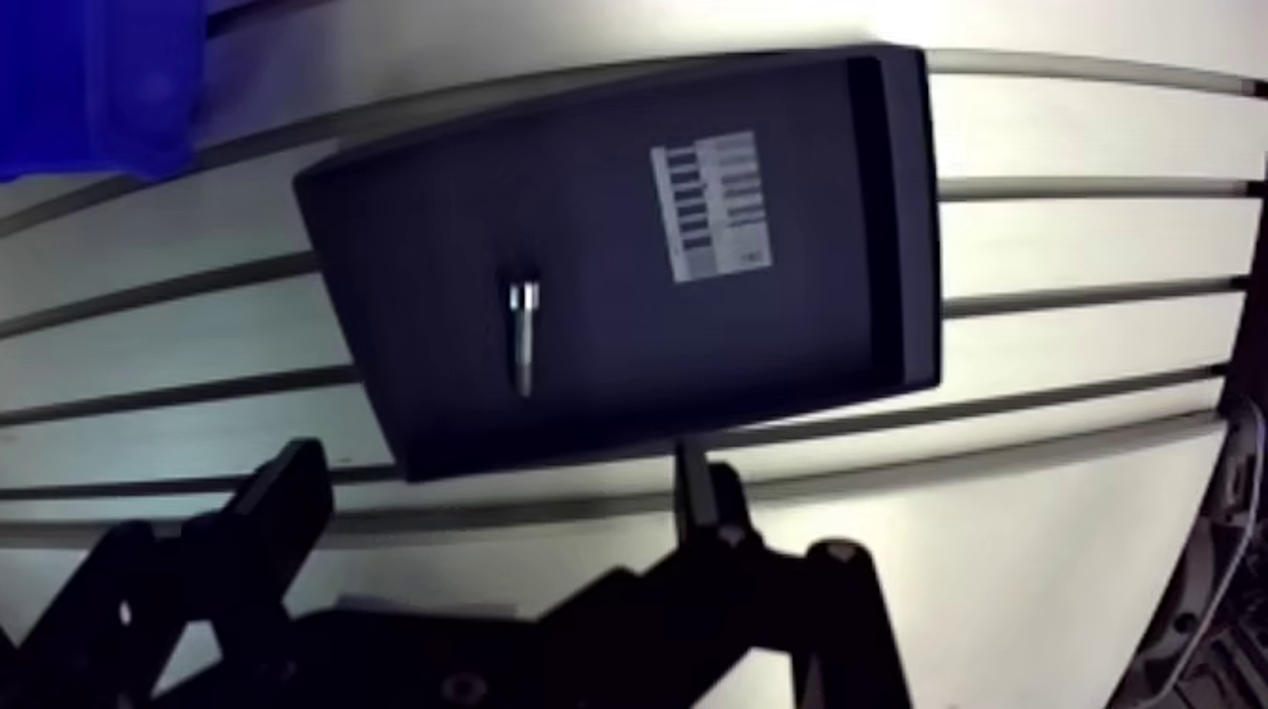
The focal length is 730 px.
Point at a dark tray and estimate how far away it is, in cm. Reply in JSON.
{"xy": [733, 332], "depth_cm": 26.9}
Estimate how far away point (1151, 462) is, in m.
0.30
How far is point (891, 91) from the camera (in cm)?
20.6
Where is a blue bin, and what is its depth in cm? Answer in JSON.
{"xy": [99, 55], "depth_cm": 15.4}
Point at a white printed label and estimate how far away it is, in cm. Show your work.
Location: (706, 170)
Edge pixels: (663, 215), (763, 198)
Size in pixels = sqrt((763 - 663)**2 + (215 - 198)**2) = 101 px
Real size ~ 3.6 cm
Distance = focal length * real size / size in pixels = 730 * 3.6 / 101 = 26.0 cm
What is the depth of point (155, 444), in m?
0.30
